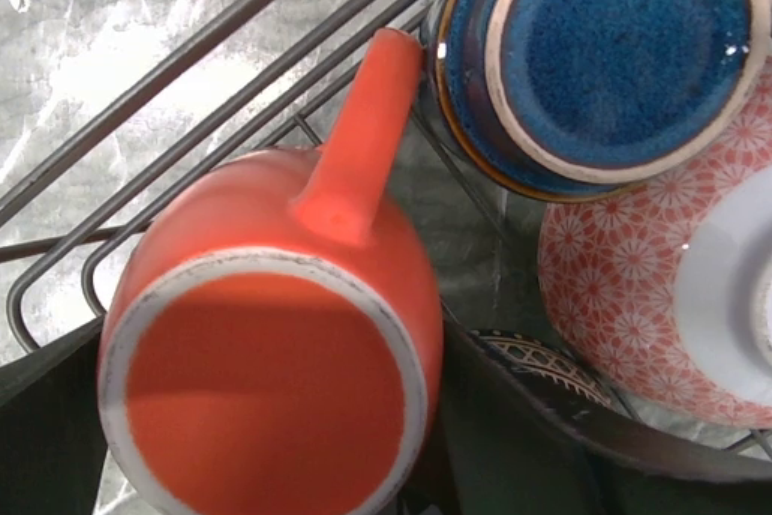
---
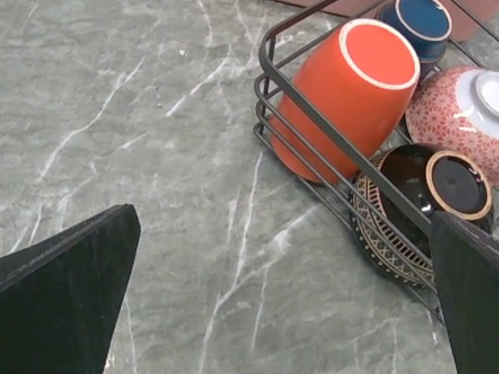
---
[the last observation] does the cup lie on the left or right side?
right

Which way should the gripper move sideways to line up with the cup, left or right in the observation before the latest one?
right

